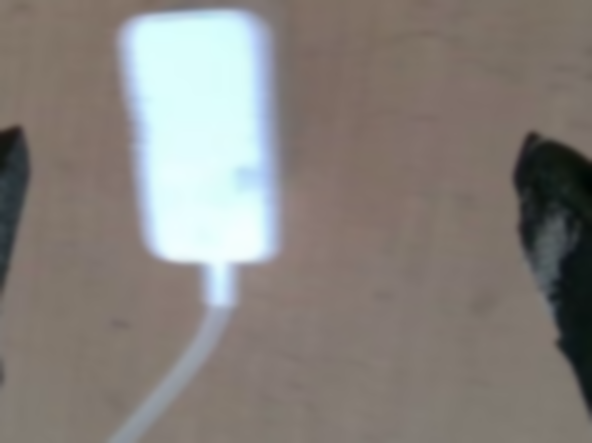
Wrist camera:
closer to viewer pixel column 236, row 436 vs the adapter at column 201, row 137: the adapter at column 201, row 137
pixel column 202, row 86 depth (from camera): 14.4 centimetres
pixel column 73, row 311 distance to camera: 21.3 centimetres
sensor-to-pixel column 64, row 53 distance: 20.3 centimetres
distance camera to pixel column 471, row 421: 21.0 centimetres
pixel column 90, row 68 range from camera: 20.3 centimetres
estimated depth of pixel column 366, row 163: 20.2 centimetres
